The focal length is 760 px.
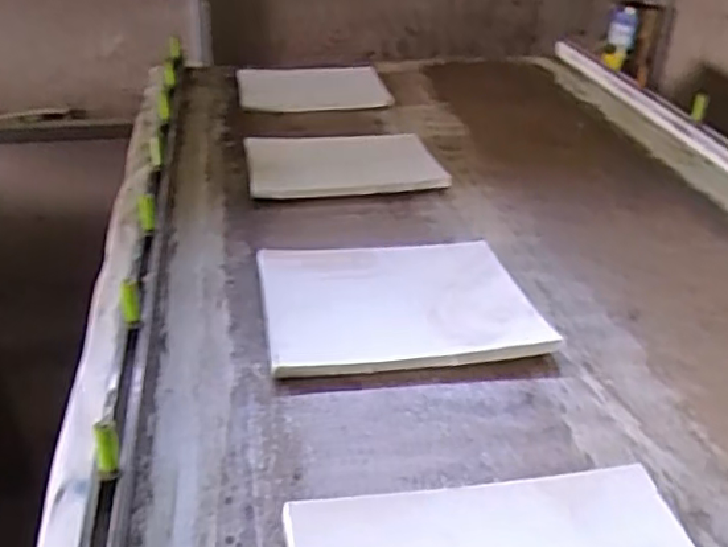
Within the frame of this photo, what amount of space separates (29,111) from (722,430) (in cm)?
171.9

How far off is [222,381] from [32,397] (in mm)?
1424

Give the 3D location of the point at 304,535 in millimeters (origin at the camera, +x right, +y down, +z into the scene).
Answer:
(-40, 175, 504)

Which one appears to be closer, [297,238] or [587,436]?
[587,436]

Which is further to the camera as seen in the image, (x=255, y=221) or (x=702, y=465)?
(x=255, y=221)

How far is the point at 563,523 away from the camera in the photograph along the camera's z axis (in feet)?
1.715

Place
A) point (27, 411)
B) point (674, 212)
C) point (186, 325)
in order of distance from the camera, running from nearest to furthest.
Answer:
point (186, 325) → point (674, 212) → point (27, 411)

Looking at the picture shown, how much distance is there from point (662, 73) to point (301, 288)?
6.191 feet

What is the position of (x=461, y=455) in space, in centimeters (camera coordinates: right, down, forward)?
(7.9, 14.6, 61.0)

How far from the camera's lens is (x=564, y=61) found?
165.9cm

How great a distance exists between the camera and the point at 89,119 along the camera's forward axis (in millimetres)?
1727

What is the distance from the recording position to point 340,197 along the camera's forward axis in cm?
99.1

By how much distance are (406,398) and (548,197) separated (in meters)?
0.476

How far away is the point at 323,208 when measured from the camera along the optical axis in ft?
3.223

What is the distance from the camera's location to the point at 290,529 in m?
0.514

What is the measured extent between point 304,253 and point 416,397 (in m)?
0.243

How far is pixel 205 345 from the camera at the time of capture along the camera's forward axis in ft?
2.392

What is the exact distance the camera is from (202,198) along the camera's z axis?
3.391 ft

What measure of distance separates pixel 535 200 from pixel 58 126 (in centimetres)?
122.4

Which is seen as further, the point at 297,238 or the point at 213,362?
the point at 297,238

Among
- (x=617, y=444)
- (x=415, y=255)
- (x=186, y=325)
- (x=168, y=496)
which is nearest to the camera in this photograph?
(x=168, y=496)

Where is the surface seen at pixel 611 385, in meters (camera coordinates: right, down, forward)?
(0.227, 0.103, 0.698)

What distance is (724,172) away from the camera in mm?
1119
